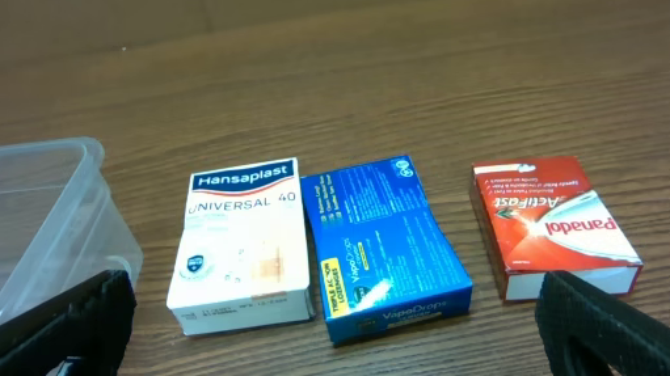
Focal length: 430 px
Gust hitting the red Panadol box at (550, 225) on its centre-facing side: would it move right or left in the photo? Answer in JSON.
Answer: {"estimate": "right"}
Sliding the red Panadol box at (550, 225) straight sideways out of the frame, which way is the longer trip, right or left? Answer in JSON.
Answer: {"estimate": "left"}
